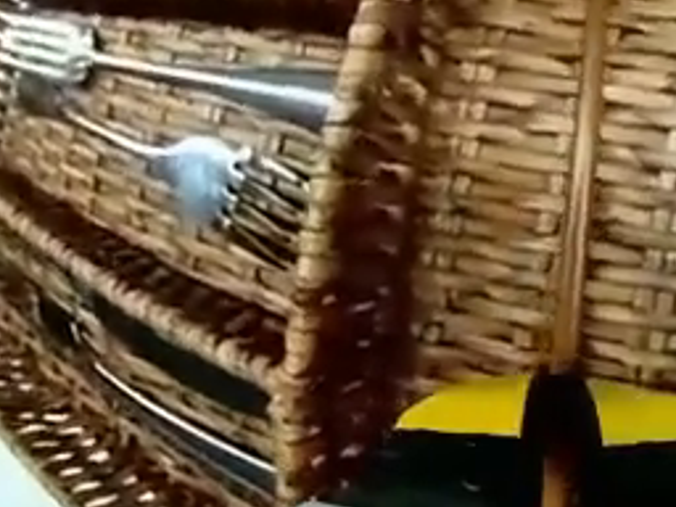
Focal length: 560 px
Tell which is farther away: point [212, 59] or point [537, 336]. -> Point [212, 59]
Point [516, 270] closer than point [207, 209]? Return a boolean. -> True
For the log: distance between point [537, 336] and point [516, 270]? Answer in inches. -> 0.6 in
